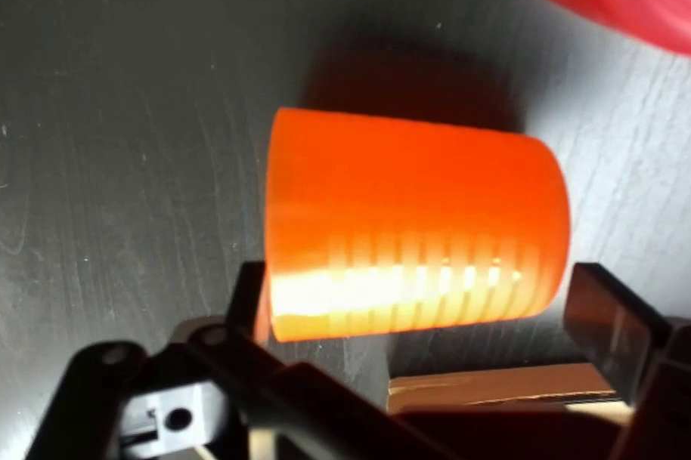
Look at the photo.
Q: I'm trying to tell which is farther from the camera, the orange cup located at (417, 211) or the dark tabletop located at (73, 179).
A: dark tabletop
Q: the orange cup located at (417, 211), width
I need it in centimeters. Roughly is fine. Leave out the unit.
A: 8
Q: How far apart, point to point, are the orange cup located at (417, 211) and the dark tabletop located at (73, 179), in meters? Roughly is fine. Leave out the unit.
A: 0.17
